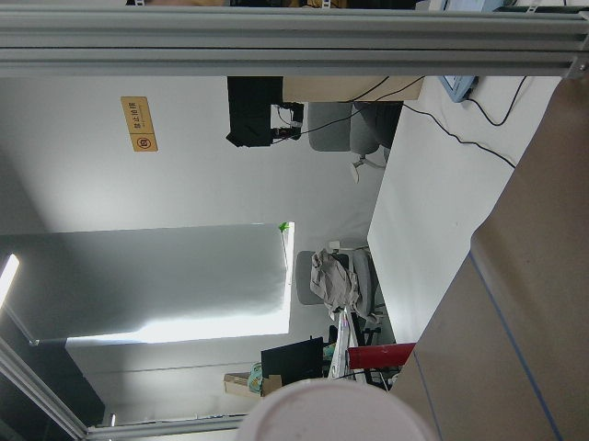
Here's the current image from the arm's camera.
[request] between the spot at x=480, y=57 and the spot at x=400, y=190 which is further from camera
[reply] The spot at x=400, y=190.
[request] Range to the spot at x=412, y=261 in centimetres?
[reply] 132.9 cm.
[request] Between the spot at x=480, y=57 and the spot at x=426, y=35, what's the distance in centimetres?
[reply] 6.9 cm.
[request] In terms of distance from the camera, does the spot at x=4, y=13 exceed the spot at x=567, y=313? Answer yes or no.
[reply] No.
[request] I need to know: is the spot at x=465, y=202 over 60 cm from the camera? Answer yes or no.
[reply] Yes.
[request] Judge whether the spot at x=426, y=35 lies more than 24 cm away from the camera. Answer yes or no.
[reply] Yes.
